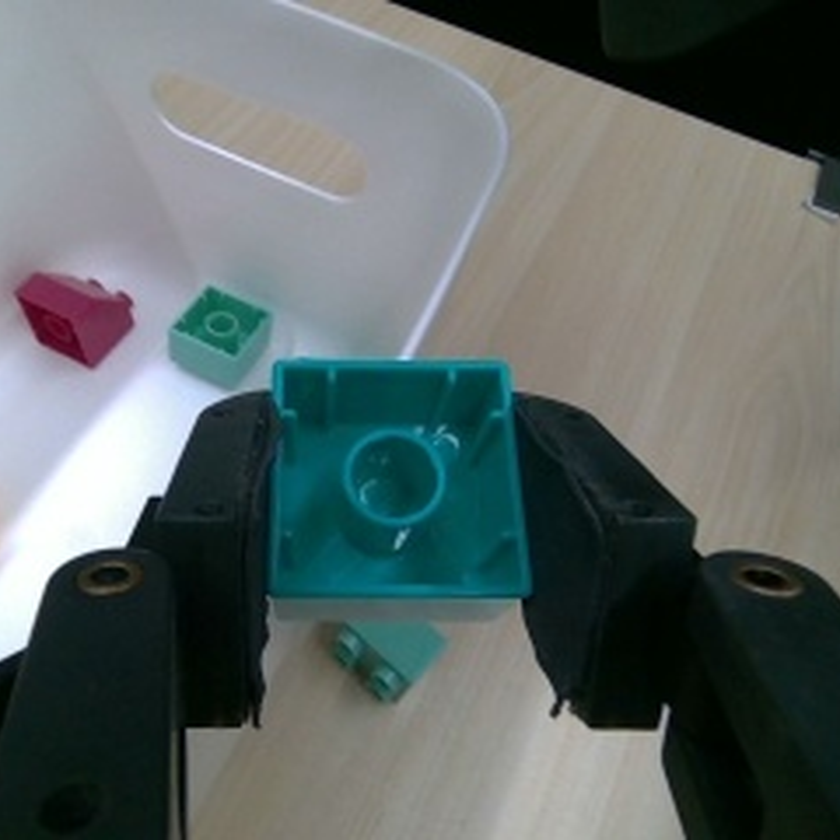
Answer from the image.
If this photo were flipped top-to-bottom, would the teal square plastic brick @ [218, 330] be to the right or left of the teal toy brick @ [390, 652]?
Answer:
Left
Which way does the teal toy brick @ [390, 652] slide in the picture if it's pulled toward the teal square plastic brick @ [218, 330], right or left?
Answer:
Left
